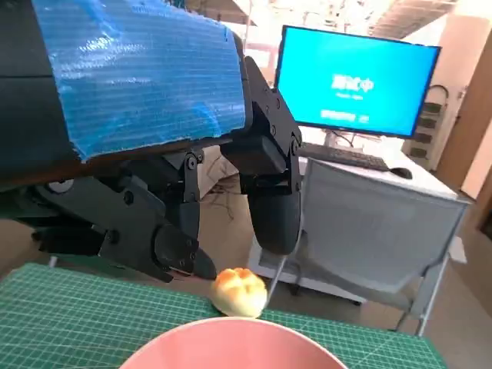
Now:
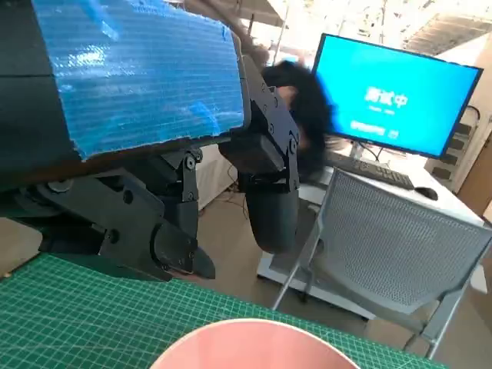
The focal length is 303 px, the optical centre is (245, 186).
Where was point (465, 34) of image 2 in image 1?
[426, 16]
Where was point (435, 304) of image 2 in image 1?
[419, 280]
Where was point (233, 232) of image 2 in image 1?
[219, 233]
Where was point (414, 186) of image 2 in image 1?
[389, 167]
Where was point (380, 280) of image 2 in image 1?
[364, 263]
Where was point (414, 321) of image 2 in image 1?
[402, 299]
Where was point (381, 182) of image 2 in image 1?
[356, 167]
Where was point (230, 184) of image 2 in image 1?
[212, 185]
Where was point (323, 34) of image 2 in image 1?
[284, 27]
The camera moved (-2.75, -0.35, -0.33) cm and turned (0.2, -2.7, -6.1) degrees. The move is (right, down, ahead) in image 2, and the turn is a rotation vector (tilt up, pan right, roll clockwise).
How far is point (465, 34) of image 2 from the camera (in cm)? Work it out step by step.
Match in image 1: (426, 16)
Lens distortion: small
Corrected for the turn = (426, 16) rotated by (-0.2, 2.7, 6.1) degrees = (463, 34)
Parallax in x = 463 - 465 = -2 px, too small to triangulate
Estimated depth: about 371.2 cm
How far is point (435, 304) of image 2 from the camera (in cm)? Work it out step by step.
Match in image 1: (419, 280)
Lens distortion: small
Corrected for the turn = (419, 280) rotated by (-0.2, 2.7, 6.1) degrees = (427, 303)
Parallax in x = 427 - 435 = -8 px, too small to triangulate
Estimated depth: about 91.7 cm
